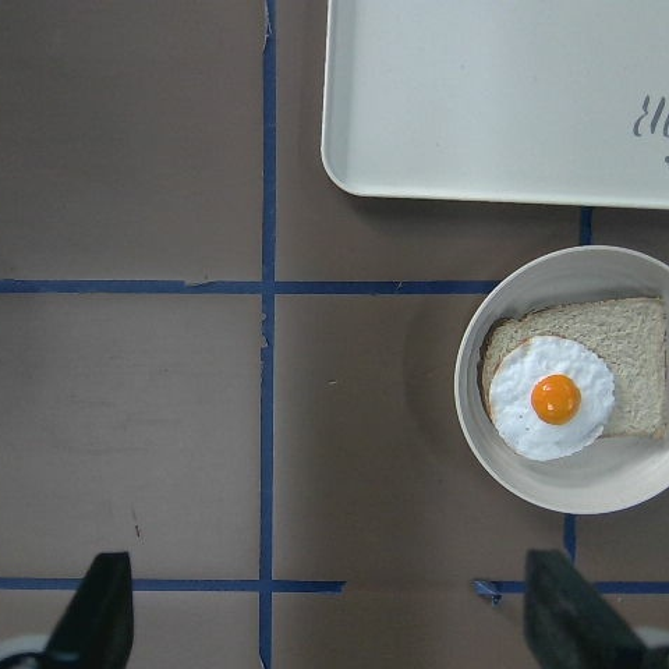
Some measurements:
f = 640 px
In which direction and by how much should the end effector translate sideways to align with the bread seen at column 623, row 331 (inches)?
9.7 in right or so.
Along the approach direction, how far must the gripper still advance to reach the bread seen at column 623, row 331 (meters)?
Still 0.320 m.
